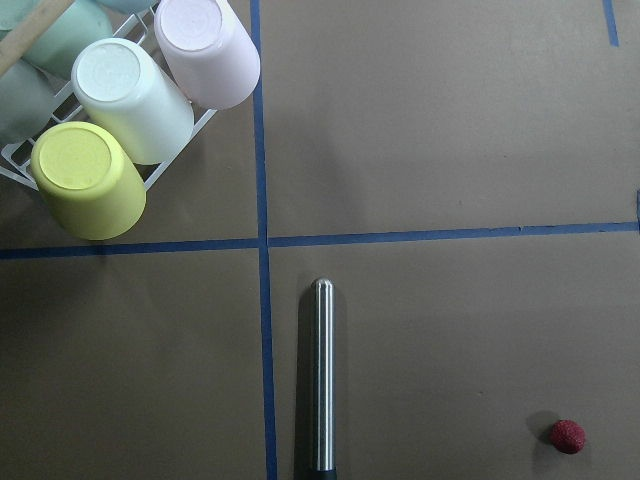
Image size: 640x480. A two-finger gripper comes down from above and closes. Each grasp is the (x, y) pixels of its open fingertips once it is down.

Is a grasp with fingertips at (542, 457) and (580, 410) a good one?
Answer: Yes

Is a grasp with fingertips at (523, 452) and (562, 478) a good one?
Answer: No

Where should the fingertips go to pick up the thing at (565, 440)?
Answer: [[534, 416], [590, 452]]

